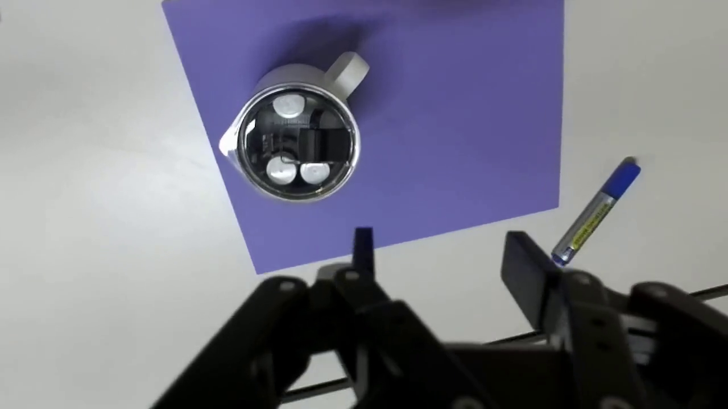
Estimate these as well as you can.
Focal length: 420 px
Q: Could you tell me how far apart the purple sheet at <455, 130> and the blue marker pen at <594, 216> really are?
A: approximately 19 centimeters
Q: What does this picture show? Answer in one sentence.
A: Seen from above, a robot gripper reaches over a white surface with a purple sheet, a round container with a handle, spout and shiny dark top standing on it, and a blue-capped marker lying to the right.
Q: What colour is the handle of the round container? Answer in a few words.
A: White or off-white
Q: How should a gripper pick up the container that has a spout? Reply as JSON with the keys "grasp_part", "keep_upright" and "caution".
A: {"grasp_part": "handle", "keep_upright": true, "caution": "Lift slowly without tilting, as it may hold liquid."}
